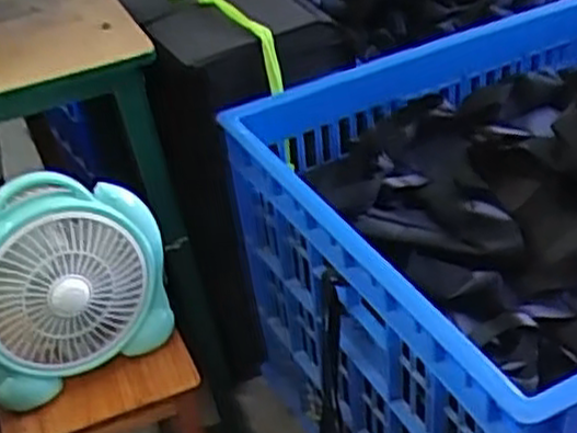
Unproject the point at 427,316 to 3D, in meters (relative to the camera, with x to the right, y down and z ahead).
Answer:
(0.131, 0.094, 0.788)

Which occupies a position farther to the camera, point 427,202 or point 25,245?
point 427,202

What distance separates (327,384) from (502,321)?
32.5cm

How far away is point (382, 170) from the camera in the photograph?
40.85 inches

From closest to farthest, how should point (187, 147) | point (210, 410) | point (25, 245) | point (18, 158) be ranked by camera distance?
point (25, 245) < point (187, 147) < point (210, 410) < point (18, 158)

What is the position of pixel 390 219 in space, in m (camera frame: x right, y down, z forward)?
(0.125, 0.004, 1.030)

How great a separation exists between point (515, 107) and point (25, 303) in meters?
0.691

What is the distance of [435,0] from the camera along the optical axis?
1621 millimetres

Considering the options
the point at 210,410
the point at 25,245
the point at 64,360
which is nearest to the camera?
the point at 25,245

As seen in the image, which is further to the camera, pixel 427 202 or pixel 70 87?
pixel 427 202

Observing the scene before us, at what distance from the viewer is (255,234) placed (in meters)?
1.164

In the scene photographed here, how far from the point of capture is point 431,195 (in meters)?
1.075

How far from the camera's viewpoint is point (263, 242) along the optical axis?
1.160 metres

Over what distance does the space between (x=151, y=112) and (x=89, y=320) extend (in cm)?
27.3

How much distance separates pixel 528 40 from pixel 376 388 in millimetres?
639

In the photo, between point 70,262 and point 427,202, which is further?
point 427,202

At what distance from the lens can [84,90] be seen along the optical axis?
95.7 cm

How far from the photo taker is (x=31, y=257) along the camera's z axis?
881mm

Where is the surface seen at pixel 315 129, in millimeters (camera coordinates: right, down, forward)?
(37, -118, 1144)

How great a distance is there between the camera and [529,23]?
50.72 inches

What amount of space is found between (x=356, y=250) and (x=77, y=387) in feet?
1.182

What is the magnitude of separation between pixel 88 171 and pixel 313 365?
0.875 meters

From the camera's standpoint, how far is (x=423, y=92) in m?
1.261
